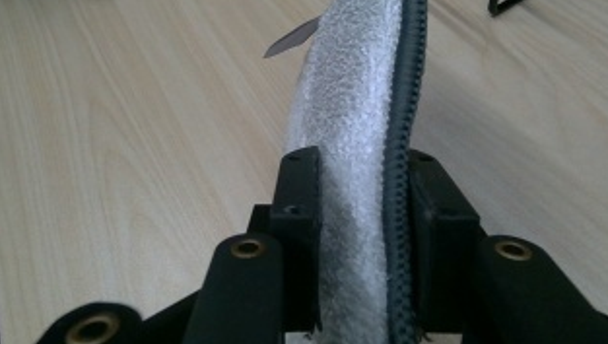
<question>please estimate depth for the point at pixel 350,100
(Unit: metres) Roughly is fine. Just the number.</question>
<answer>0.10</answer>
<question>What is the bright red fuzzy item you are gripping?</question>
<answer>The fuzzy item between your fingers is grey, not red, and has a dark edge.</answer>
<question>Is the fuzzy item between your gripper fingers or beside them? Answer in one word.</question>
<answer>Between</answer>
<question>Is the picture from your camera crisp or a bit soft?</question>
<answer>A bit soft and grainy</answer>
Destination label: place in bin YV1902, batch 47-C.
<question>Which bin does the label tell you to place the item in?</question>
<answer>The label says to place it in bin YV1902.</answer>
